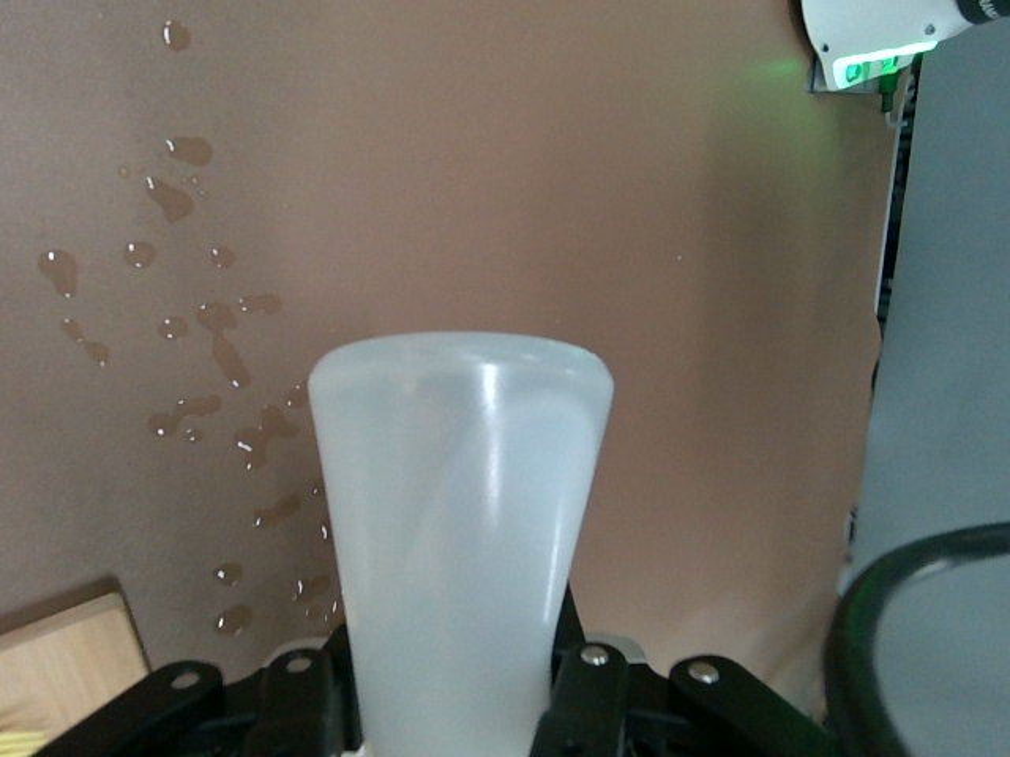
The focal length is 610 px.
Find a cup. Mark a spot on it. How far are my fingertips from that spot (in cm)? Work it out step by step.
Where the fingertips would meet: at (468, 603), depth ~ 16.4 cm
Cup: at (461, 437), depth ~ 11.4 cm
Ahead = object depth - fingertip depth = 11.4 - 16.4 = -5.0 cm
Right of the fingertips ~ 0.2 cm
Down from the fingertips ~ -4.9 cm
Straight-line distance = sqrt(ahead**2 + right**2 + down**2) = sqrt((-5.0)**2 + 0.2**2 + (-4.9)**2) = 7.0 cm
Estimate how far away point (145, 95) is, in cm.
27.1
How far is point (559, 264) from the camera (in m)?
0.435
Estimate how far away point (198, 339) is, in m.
0.306
